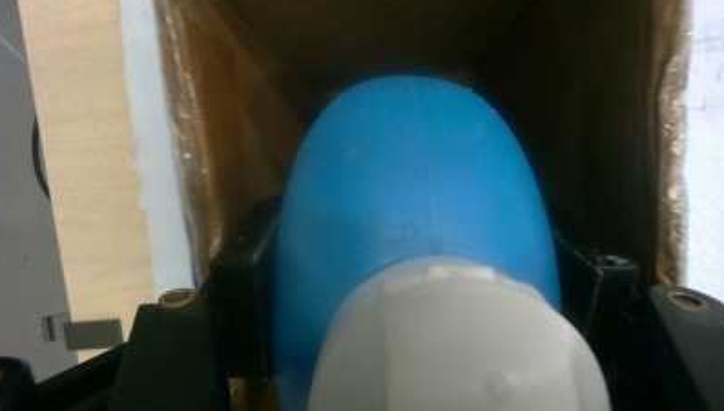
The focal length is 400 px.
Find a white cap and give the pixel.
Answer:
(460, 355)

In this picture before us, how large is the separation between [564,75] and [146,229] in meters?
0.270

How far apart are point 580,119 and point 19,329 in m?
1.421

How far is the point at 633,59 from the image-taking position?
0.080 m

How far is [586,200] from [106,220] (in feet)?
0.989

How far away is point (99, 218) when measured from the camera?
0.922 ft

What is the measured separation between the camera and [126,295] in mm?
284

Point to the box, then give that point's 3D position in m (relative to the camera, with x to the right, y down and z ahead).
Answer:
(214, 128), at (-0.034, -0.018, 0.092)

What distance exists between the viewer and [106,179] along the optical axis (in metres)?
0.278

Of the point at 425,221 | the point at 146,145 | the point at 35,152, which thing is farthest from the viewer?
the point at 35,152

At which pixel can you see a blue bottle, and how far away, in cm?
(414, 201), 7.5 cm

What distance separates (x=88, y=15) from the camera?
0.269 m

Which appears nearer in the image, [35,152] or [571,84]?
[571,84]

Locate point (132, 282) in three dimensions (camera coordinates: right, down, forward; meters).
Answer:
(-0.165, 0.055, 0.282)

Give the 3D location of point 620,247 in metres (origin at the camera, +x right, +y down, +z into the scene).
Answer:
(0.050, 0.008, 0.076)

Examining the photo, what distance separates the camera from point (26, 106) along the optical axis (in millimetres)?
1006

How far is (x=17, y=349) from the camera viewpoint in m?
1.068

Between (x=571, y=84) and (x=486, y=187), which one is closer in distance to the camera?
(x=486, y=187)

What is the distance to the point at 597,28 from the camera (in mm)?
92

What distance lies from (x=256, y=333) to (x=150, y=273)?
9.58 inches
